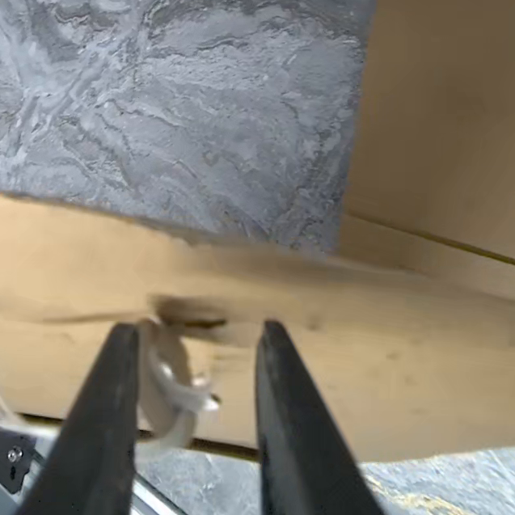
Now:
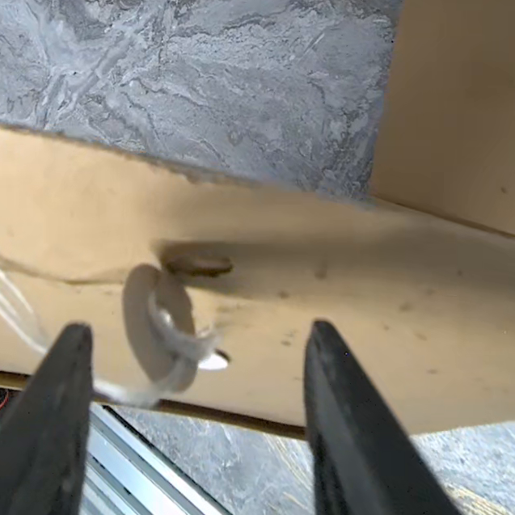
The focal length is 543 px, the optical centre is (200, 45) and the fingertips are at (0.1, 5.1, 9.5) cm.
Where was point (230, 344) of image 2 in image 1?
[223, 388]
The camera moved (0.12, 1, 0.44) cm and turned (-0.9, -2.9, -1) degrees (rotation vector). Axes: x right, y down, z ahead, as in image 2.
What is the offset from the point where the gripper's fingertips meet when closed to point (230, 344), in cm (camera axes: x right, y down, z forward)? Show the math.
In image 1: (223, 388)
Lens distortion: small, but non-square pixels can throw off triangulation
Estimated depth: about 15.7 cm
Right of the camera: about 0.9 cm
Down from the camera: about 8.1 cm
From the fingertips = (right, down, depth) - fingertips = (0.9, 8.1, 15.7) - (0.1, 5.1, 9.5) = (0.8, 3.0, 6.2) cm
Between the fingers? no
